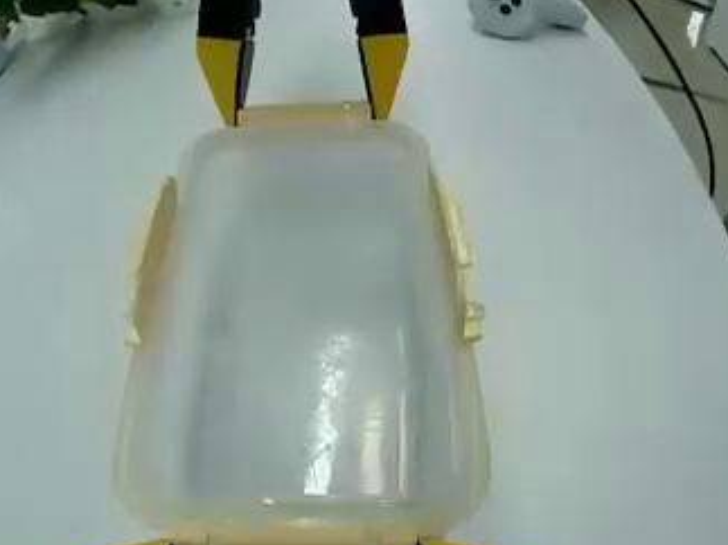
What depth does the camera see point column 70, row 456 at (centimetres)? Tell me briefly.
The depth of point column 70, row 456 is 19.8cm.

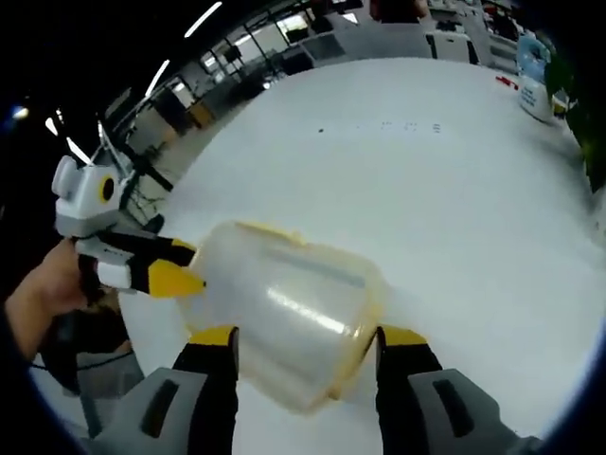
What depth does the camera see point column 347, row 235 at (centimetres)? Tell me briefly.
The depth of point column 347, row 235 is 21.3cm.

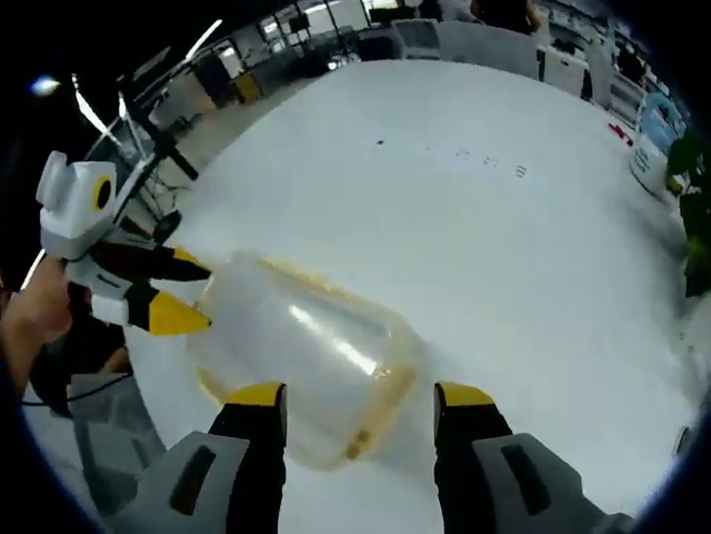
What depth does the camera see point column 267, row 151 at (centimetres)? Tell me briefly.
The depth of point column 267, row 151 is 42.2cm.

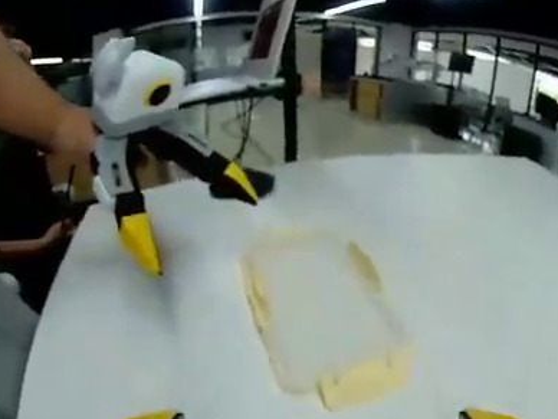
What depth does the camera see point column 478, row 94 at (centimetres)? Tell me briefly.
The depth of point column 478, row 94 is 412.9cm.

